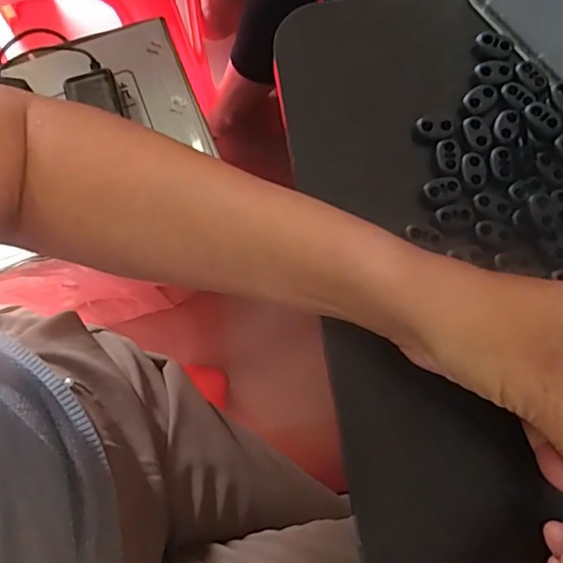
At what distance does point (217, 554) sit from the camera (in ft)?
1.376

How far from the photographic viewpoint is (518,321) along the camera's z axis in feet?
0.744

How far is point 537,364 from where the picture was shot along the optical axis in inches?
8.89

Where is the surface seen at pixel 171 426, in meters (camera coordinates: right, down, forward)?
(-0.087, 0.114, 0.449)

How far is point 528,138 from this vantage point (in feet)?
1.026

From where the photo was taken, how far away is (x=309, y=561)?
1.326 feet

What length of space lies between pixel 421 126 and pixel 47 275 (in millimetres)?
486

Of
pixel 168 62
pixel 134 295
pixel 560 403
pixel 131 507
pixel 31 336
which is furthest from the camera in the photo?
pixel 134 295

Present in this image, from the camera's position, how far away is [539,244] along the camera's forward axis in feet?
0.993

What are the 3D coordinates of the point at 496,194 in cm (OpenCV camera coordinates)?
(11.5, -4.7, 30.7)

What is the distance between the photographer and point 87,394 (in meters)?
0.408

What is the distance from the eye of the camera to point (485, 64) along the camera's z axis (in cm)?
32.3

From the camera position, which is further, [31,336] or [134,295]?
[134,295]

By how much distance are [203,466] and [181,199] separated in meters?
0.257

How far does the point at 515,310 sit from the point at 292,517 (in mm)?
293

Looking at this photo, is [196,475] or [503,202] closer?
[503,202]

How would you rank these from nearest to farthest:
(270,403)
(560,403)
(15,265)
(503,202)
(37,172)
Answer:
(560,403)
(37,172)
(503,202)
(15,265)
(270,403)

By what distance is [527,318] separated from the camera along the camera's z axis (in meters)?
0.228

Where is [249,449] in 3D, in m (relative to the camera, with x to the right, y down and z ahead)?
(-0.027, 0.137, 0.467)

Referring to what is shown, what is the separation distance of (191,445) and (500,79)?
1.096ft

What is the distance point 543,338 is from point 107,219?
19.5 cm

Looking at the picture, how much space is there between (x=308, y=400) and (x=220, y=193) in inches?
36.39

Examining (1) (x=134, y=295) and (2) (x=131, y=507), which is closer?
(2) (x=131, y=507)
